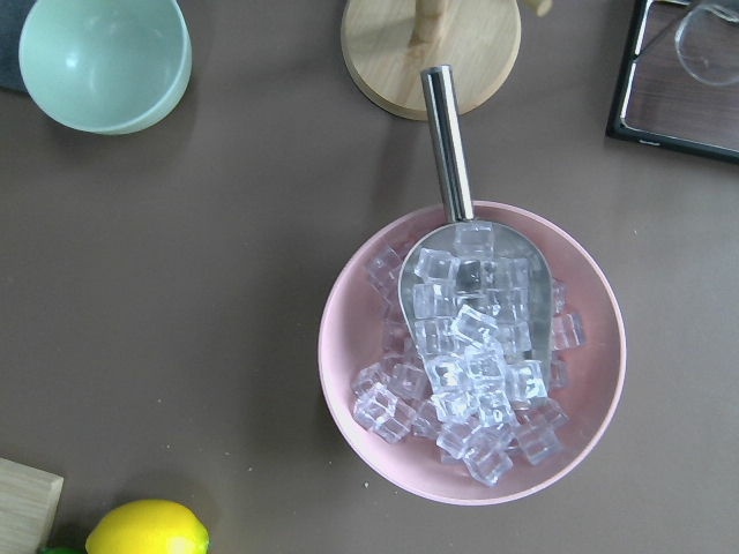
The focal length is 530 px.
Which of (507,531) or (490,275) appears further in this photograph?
(507,531)

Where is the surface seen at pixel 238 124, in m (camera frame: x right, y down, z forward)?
(-0.116, -0.132, 0.467)

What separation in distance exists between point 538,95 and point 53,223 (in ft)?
1.435

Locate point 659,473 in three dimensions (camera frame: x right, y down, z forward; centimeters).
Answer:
(23.6, 16.3, 43.6)

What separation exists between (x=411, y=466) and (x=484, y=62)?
1.076 ft

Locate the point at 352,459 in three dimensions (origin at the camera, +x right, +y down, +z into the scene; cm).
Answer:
(-1.5, 15.6, 45.1)

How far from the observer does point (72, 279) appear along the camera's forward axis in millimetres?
470

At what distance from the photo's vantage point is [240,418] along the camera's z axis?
0.458 m

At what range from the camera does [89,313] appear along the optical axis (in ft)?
1.536

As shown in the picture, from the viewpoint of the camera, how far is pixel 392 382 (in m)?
0.398

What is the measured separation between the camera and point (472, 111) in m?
0.456

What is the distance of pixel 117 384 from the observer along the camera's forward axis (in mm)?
464

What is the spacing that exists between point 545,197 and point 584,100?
0.089 metres

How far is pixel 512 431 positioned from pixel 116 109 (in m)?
0.409

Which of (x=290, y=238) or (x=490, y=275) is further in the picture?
(x=290, y=238)

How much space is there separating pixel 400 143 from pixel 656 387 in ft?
0.965

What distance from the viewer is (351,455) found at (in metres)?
0.451

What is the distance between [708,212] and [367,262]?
292 mm

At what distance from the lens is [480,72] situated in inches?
17.59

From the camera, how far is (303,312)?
45.9 cm
